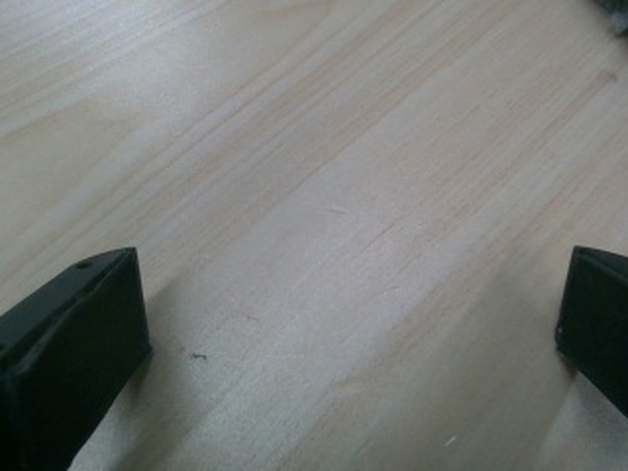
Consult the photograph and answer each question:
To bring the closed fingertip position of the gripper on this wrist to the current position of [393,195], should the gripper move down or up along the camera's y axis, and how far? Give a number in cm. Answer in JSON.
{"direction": "up", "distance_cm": 1.9}

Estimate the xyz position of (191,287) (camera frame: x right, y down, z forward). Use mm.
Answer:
(-30, 13, 104)

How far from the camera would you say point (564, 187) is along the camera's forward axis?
4.68 inches

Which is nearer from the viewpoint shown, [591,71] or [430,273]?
[430,273]

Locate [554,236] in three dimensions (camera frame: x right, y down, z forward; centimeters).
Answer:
(6.3, 0.0, 11.2)

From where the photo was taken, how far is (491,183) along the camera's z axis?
119 mm

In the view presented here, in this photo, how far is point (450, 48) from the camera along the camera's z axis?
143 mm

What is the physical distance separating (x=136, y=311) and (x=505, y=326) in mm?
82

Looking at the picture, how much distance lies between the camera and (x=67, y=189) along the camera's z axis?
0.116 metres

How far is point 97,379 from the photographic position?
70mm

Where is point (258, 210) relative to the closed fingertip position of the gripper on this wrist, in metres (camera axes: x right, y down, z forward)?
(-0.023, -0.014, 0.000)

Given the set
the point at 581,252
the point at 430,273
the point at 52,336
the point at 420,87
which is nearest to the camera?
the point at 52,336

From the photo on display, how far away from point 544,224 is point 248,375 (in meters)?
0.085

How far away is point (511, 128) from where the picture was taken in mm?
128

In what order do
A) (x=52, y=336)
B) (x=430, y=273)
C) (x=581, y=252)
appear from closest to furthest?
1. (x=52, y=336)
2. (x=581, y=252)
3. (x=430, y=273)

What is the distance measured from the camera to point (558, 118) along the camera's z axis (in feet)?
0.427

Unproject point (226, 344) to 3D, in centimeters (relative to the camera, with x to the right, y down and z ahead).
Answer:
(-2.0, 2.5, 9.8)

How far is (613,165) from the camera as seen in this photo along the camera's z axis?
123 mm

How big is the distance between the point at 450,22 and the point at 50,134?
0.136 m

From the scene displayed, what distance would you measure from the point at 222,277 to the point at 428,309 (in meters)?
0.051

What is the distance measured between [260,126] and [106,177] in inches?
1.80

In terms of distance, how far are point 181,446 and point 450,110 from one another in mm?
116

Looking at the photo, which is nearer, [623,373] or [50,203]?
[623,373]

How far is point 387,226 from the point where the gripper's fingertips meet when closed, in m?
0.015

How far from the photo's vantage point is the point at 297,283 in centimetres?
10.5

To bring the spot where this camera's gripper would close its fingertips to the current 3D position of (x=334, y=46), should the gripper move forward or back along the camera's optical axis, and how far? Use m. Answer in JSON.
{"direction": "forward", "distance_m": 0.029}

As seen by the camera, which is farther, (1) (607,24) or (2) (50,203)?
(1) (607,24)
